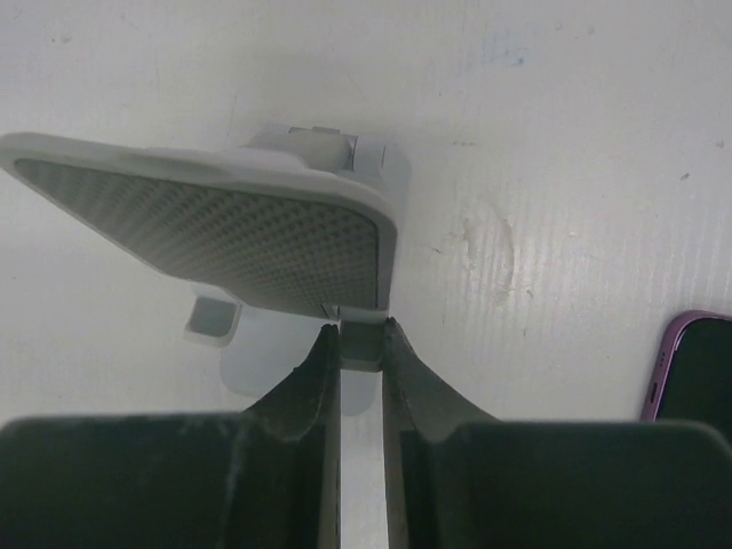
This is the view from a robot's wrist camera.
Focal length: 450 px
estimated 3D distance, point (444, 135) to point (436, 345): 3 in
deeper object, point (65, 403) vs point (430, 30): point (65, 403)
point (700, 223) z distance from camera: 7 in
point (444, 135) z-depth: 7 in
